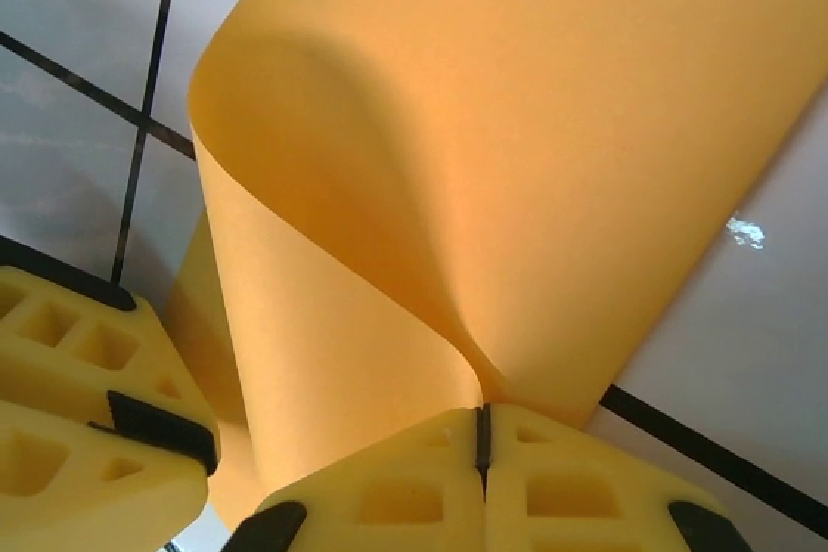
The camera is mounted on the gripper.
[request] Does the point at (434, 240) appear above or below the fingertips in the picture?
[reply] Above.
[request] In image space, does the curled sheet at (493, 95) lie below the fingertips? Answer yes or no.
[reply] No.
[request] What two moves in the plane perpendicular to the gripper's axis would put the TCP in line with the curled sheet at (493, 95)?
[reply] Right by 1mm / up by 50mm.
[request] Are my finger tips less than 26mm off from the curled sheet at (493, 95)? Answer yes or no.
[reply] No.
